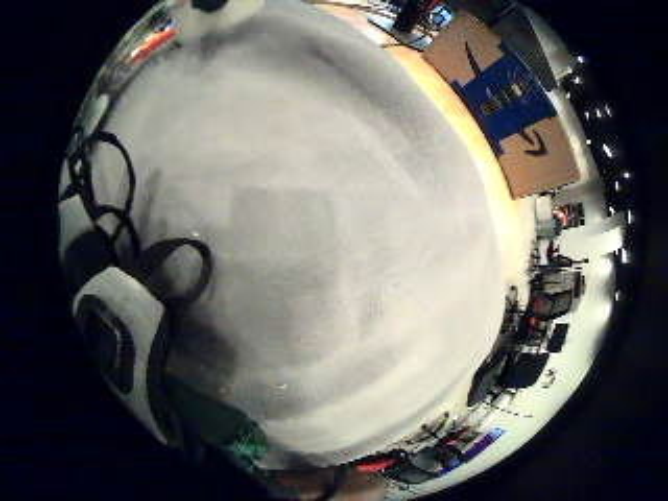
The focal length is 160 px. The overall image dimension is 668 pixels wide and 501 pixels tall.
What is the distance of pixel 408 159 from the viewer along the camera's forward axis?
0.072 meters

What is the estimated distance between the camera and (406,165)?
7.2 cm

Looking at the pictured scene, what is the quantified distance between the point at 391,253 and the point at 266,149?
0.058m

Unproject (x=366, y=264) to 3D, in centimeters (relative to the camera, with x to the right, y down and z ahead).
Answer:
(1.0, 1.3, 5.6)

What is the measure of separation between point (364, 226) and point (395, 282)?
0.96 inches

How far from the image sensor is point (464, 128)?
106mm

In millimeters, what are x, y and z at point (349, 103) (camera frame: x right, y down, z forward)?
(6, -59, 64)

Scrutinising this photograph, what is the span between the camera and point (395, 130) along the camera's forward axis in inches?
2.78

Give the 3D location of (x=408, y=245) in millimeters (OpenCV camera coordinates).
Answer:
(29, 7, 62)

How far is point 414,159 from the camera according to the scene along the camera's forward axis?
0.073 m

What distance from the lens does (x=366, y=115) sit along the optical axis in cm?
6.6

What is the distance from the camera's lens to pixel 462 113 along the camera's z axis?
0.384 feet

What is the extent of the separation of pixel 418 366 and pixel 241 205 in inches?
3.40

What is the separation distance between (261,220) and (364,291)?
4.1cm

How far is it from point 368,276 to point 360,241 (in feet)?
0.043

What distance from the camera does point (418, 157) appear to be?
0.073 metres

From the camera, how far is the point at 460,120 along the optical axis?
10.9cm
